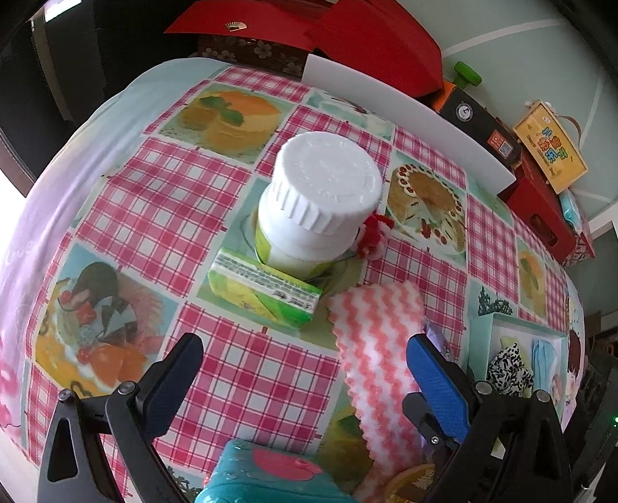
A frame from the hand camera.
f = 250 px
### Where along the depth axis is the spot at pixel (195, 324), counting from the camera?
The spot at pixel (195, 324) sits about 0.154 m away.

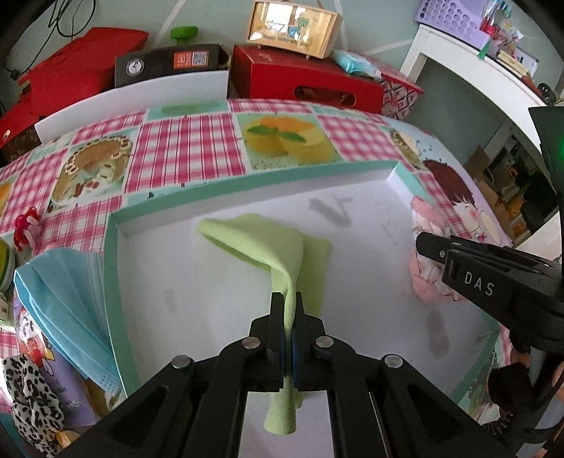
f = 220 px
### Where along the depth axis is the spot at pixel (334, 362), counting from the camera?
The spot at pixel (334, 362) sits about 0.063 m away.

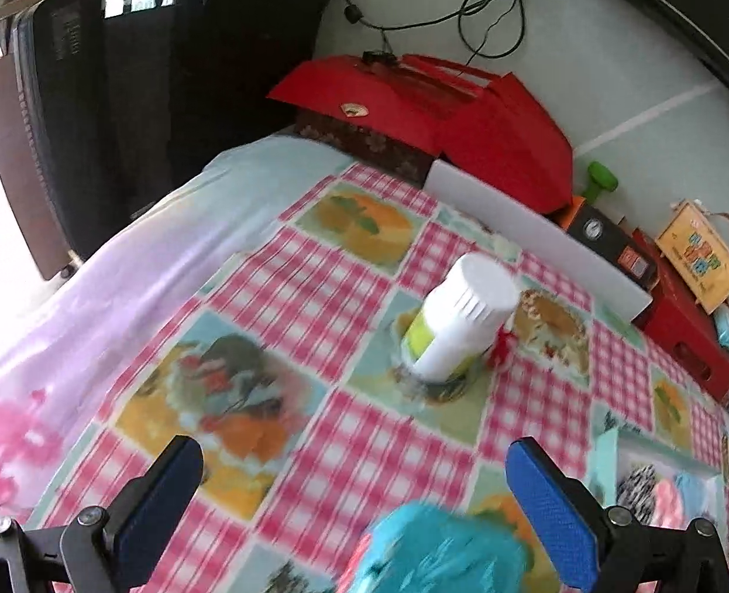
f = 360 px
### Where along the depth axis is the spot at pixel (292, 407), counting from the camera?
The spot at pixel (292, 407) sits about 0.238 m away.

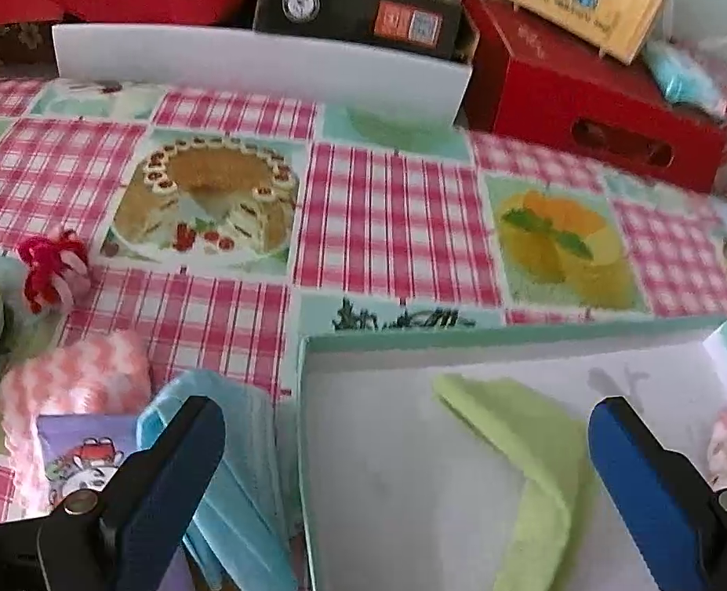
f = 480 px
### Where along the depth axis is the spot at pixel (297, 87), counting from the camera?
The spot at pixel (297, 87) sits about 0.388 m away.

